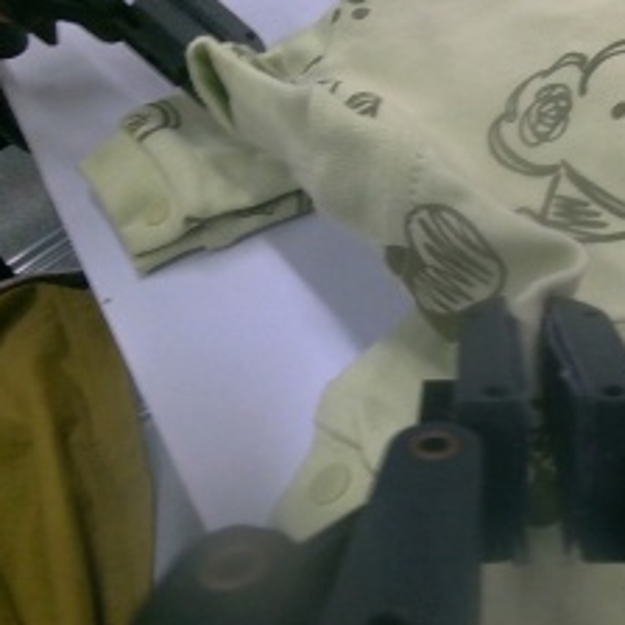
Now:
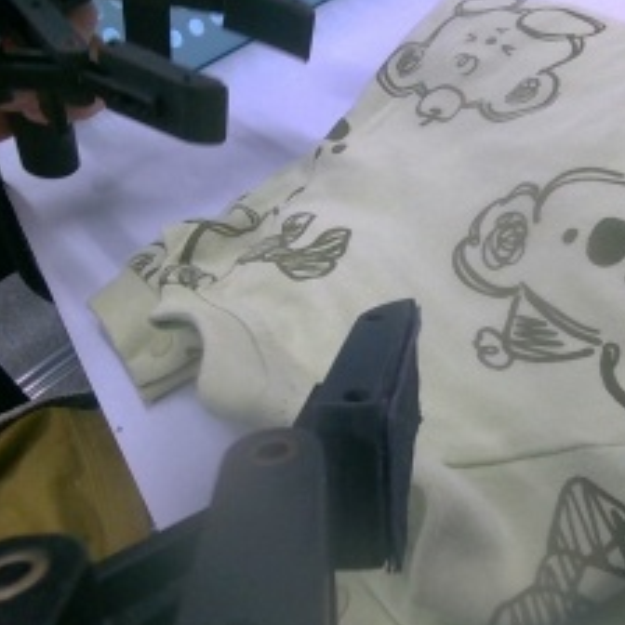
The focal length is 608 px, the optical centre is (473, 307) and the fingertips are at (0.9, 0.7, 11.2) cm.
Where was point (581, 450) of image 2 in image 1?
out of view
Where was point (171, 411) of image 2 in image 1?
[169, 284]
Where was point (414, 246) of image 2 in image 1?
[444, 123]
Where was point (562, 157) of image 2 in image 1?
[615, 26]
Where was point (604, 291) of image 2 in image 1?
out of view
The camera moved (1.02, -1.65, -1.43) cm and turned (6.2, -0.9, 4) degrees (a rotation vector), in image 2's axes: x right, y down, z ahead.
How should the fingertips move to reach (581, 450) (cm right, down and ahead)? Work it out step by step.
Match in image 1: out of view, so can't triangulate
Depth by eye ~ 14.7 cm
Right of the camera = (x - centre x) * depth / focal length = (581 - 473) * 14.7 / 608 = 2.6 cm
Down from the camera = (y - centre y) * depth / focal length = (450 - 307) * 14.7 / 608 = 3.5 cm
Offset = (right, down, depth) - fingertips = (2.6, 3.5, 14.7) - (0.9, 0.7, 11.2) = (1.7, 2.8, 3.5) cm
Would the fingertips close on that exact spot? no
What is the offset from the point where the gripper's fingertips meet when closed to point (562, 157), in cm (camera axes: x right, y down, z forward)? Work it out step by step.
Match in image 1: (615, 26)
Lens distortion: small
With the camera's turn undone = (615, 26) rotated by (-6.2, 0.9, -4) degrees = (602, 92)
Shift in y = 92 - 157 = -65 px
Pixels from centre = 92 - 307 = -215 px
Depth = (focal length * move down - pixels from centre * move ahead) / shift = (608 * (-1.65) - (-215) * (-1.43)) / (-65) = (-1003.2 - 307.45) / (-65) = -1310.65 / (-65) = 20.2 cm
Right of the camera = (x - centre x) * depth / focal length = (562 - 473) * 20.2 / 608 = 3.0 cm
Down from the camera = (y - centre y) * depth / focal length = (157 - 307) * 20.2 / 608 = -5.0 cm
Offset = (right, down, depth) - fingertips = (3.0, -5.0, 20.2) - (0.9, 0.7, 11.2) = (2.1, -5.7, 9.0) cm
Would the fingertips close on that exact spot? no
